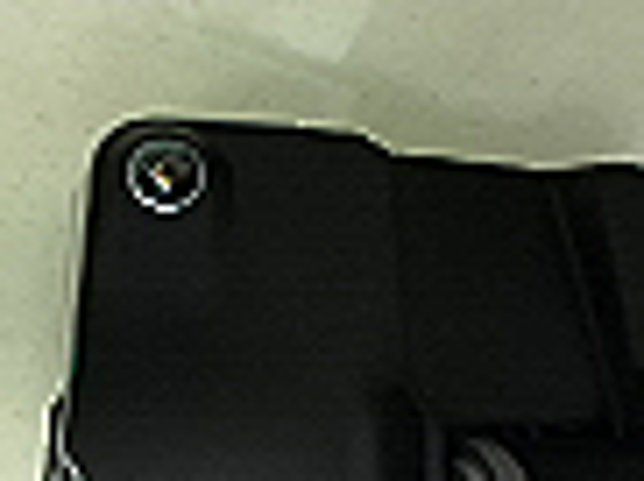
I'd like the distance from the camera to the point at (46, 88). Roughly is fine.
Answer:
750 mm
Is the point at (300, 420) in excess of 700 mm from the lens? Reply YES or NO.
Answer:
NO
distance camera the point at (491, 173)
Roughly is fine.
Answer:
584 mm
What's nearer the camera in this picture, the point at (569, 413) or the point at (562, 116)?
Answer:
the point at (569, 413)
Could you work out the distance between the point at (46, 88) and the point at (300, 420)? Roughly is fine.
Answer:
541 mm
